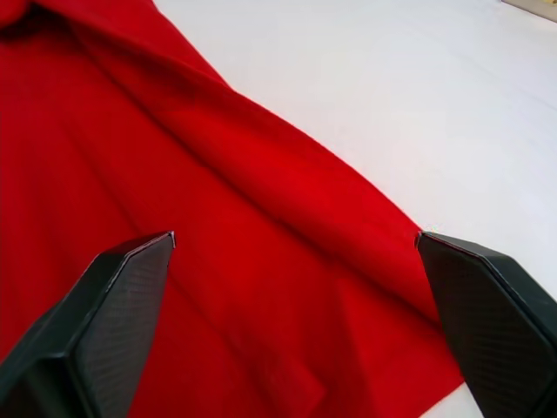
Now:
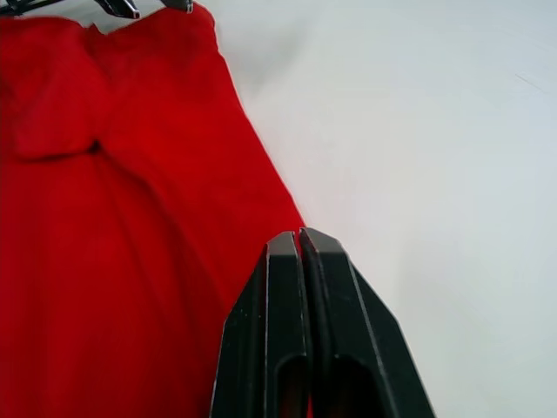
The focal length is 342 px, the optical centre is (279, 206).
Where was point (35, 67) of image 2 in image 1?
out of view
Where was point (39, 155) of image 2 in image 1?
out of view
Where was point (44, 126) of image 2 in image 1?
out of view
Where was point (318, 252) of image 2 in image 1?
on the gripper
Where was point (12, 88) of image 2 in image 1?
out of view
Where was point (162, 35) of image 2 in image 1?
out of view
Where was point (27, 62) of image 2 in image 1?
out of view
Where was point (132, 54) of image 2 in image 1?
out of view
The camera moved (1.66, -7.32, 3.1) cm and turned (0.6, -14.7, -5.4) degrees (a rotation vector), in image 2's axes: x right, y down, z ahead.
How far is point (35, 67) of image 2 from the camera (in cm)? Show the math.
Match in image 1: out of view, so can't triangulate
Estimated depth ~ 22.0 cm
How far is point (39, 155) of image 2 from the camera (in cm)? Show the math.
Match in image 1: out of view, so can't triangulate
Estimated depth ~ 19.0 cm
